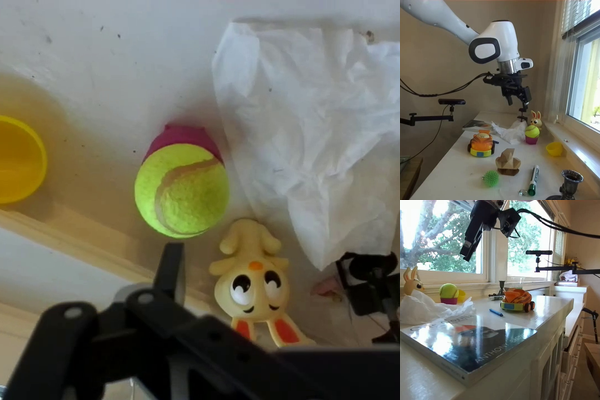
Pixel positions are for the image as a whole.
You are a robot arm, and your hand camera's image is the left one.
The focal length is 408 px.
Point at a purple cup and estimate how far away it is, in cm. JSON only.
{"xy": [183, 134], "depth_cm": 28.0}
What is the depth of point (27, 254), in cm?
28.1
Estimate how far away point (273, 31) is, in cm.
25.0
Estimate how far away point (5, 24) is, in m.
0.245
